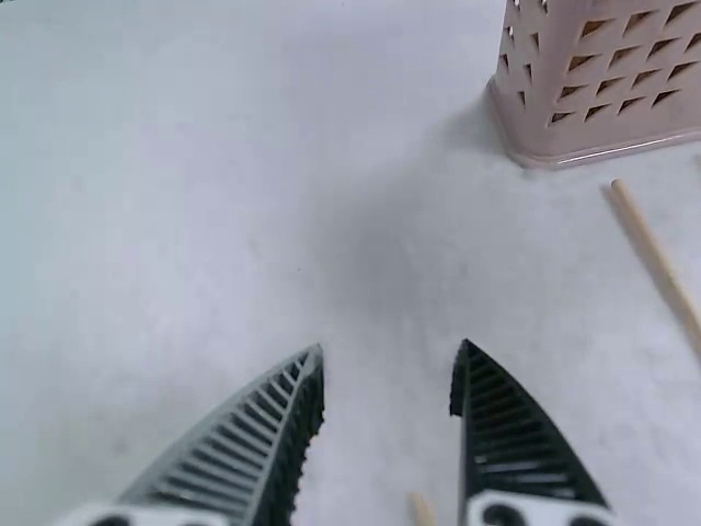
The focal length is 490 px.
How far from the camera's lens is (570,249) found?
0.23 m

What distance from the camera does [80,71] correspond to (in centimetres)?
32.6

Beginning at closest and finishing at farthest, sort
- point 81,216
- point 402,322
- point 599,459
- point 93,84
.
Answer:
1. point 599,459
2. point 402,322
3. point 81,216
4. point 93,84

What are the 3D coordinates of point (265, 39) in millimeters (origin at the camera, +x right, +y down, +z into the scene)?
(-55, -143, 318)

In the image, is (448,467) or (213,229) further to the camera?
(213,229)

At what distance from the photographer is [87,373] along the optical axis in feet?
0.75

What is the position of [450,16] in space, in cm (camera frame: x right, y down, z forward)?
(6.1, -15.1, 30.6)

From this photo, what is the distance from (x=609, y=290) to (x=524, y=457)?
0.15 m

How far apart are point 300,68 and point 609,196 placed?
18.9 cm

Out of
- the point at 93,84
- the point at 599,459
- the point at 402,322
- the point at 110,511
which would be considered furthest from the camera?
the point at 93,84

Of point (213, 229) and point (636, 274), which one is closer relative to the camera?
point (636, 274)

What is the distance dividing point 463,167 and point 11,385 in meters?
0.24

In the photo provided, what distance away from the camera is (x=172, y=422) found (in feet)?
0.70

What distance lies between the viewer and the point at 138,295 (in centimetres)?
24.4

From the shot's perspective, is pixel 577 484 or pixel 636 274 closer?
pixel 577 484

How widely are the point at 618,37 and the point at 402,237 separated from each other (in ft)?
0.39

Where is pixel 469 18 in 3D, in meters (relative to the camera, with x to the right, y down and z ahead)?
(0.072, -0.150, 0.304)

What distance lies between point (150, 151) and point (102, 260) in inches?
2.79

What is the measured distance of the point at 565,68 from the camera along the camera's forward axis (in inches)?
7.82

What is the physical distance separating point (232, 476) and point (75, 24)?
1.237ft

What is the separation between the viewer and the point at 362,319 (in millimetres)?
224

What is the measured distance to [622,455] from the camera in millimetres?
187

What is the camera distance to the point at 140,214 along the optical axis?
267 mm
